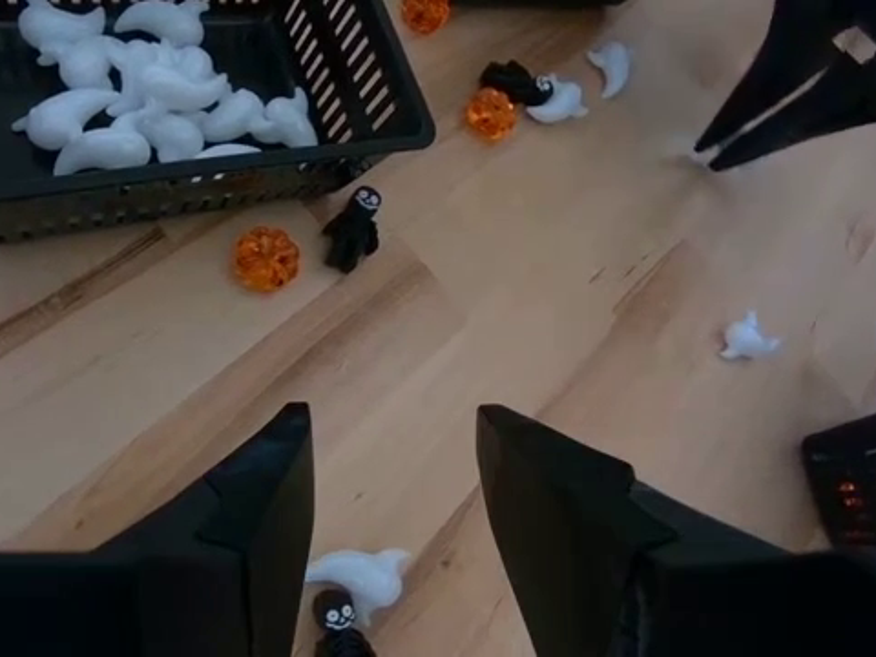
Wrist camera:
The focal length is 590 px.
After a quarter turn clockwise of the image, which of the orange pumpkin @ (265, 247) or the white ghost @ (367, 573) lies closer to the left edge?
the white ghost
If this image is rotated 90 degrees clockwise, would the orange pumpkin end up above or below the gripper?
above
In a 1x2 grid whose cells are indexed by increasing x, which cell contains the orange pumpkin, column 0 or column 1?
column 0
